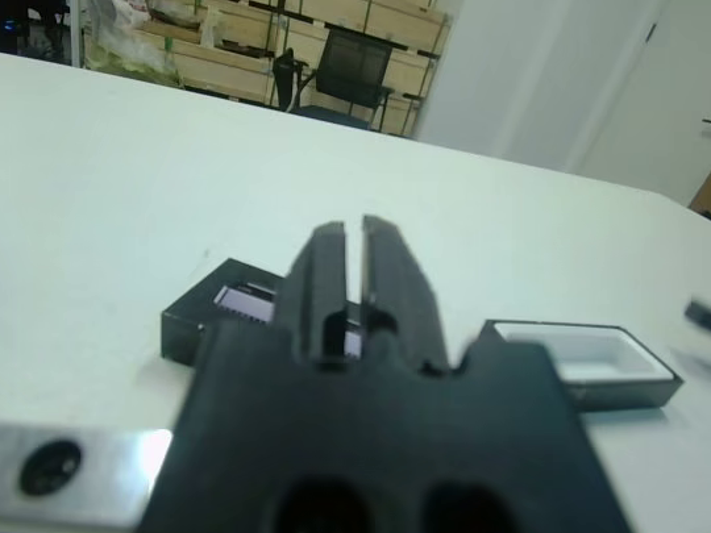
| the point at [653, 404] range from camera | 23 cm |
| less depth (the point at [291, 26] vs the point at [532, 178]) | the point at [532, 178] |
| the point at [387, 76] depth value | 263 cm |
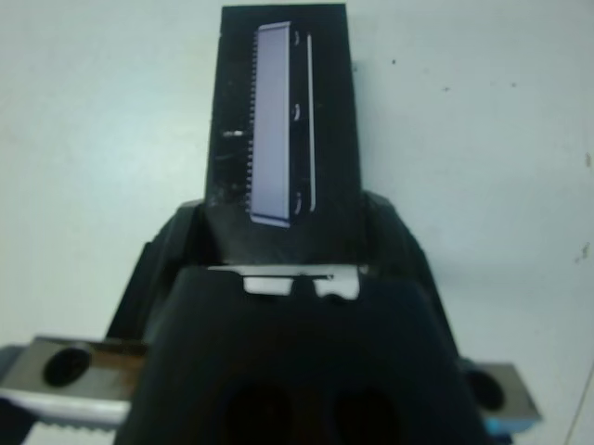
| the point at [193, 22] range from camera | 16 cm |
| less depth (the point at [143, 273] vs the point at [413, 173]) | the point at [143, 273] |
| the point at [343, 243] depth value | 9 cm |
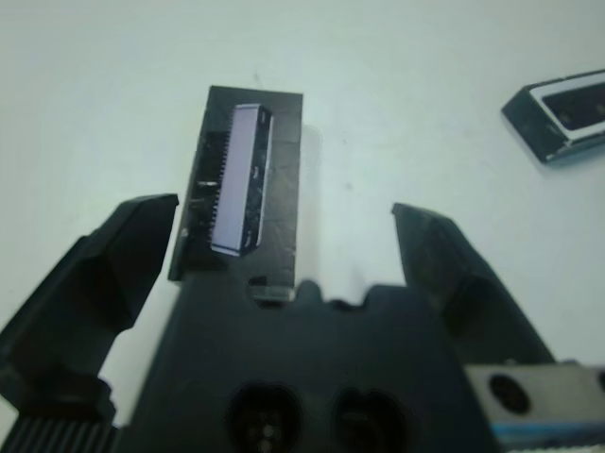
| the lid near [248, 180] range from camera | 13 cm |
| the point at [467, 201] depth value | 17 cm |
